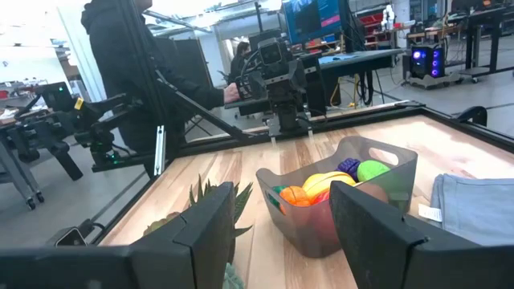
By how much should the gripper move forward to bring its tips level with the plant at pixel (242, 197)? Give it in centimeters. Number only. 16.6
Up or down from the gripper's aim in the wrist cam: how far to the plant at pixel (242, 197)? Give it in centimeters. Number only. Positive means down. 10.8
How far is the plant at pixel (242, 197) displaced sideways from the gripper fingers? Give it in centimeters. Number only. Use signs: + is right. -2.9
